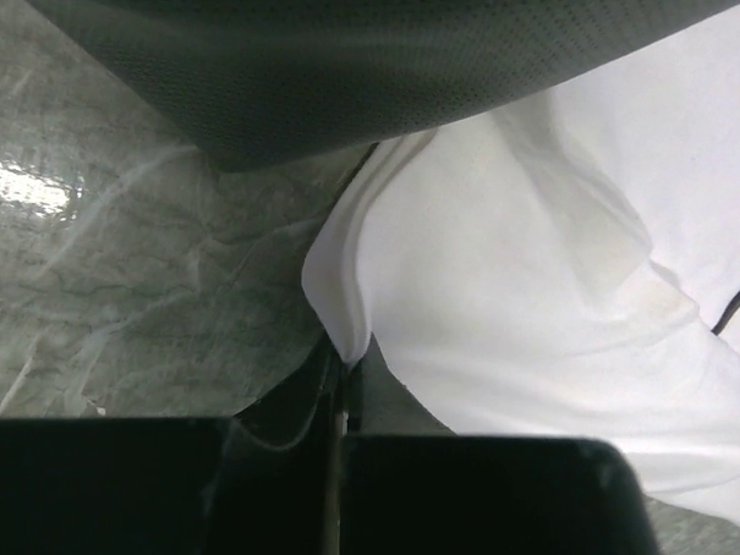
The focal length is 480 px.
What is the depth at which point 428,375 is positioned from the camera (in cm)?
16.7

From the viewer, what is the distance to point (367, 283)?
0.144 meters

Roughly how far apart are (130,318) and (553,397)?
0.522ft

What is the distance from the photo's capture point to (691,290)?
20.6cm

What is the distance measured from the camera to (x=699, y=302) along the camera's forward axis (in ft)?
0.698

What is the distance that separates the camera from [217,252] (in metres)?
0.127

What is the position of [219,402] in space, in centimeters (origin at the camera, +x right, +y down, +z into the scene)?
(-4.7, 3.9, 14.8)

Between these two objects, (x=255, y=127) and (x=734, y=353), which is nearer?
(x=255, y=127)

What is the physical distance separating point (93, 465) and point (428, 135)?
119 millimetres

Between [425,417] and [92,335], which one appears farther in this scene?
[92,335]

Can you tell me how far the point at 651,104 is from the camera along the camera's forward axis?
0.157m

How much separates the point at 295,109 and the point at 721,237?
198 millimetres

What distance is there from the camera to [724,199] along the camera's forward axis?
19.0cm

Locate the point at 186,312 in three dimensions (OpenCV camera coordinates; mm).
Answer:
(-50, 10, 131)

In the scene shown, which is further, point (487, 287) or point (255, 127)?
point (487, 287)

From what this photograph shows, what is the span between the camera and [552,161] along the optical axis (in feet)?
0.490

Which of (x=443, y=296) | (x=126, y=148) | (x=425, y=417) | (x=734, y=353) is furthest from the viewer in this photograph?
(x=734, y=353)

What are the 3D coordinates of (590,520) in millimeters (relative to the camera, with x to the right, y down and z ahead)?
(14, 15, 29)

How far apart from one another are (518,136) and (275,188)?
73mm

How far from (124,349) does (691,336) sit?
227 millimetres

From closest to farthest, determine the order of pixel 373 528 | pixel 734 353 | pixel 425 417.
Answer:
pixel 373 528 → pixel 425 417 → pixel 734 353

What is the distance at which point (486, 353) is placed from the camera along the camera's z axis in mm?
171

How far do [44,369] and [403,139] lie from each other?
112 mm
